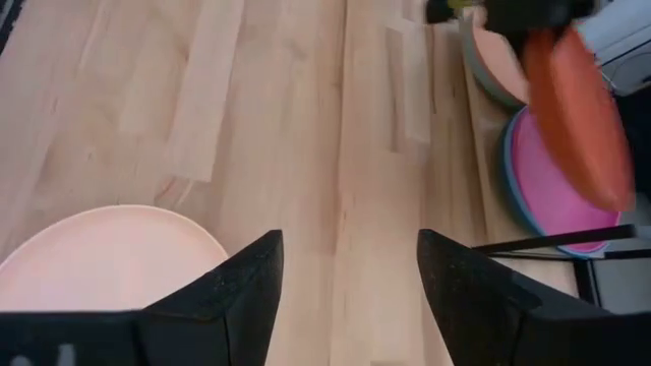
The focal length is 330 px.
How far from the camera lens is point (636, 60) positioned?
229.1cm

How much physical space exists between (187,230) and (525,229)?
15.27 inches

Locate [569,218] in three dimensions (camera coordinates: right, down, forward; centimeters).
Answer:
(29.1, 3.9, 38.6)

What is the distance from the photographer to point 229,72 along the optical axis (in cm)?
37.4

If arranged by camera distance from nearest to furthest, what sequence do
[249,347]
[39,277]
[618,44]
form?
[249,347]
[39,277]
[618,44]

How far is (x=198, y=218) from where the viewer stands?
31.7 cm

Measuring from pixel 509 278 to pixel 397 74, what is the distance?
44.3cm

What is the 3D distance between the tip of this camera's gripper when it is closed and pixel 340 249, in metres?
0.259

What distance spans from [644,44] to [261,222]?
9.562 feet

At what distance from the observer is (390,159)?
0.422 meters

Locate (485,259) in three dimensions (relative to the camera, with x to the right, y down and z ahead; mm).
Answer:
(40, 18, 80)

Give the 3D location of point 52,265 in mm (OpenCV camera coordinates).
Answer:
(-220, 65, 264)

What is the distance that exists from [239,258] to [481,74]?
467 millimetres

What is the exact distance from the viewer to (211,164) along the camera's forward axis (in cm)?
33.6

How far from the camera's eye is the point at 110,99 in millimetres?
318

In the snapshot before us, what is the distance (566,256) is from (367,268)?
0.976 ft

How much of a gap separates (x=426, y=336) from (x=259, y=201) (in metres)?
0.241

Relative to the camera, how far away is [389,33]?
0.488 meters

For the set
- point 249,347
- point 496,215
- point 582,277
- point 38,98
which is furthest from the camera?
point 582,277

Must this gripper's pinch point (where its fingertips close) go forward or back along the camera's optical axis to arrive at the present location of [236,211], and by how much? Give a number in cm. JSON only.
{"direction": "forward", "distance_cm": 22.3}

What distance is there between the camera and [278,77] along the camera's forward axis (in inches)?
15.57

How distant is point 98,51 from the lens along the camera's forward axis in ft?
1.070

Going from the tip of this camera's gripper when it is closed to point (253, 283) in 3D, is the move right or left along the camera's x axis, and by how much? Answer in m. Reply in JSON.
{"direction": "left", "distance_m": 0.026}

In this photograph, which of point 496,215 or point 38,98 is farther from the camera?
point 496,215

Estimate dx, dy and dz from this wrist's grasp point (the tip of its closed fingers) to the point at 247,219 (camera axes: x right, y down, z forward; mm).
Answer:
(-87, 16, 225)

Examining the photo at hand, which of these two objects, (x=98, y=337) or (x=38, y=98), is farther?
(x=38, y=98)

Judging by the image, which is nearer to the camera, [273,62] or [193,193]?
[193,193]
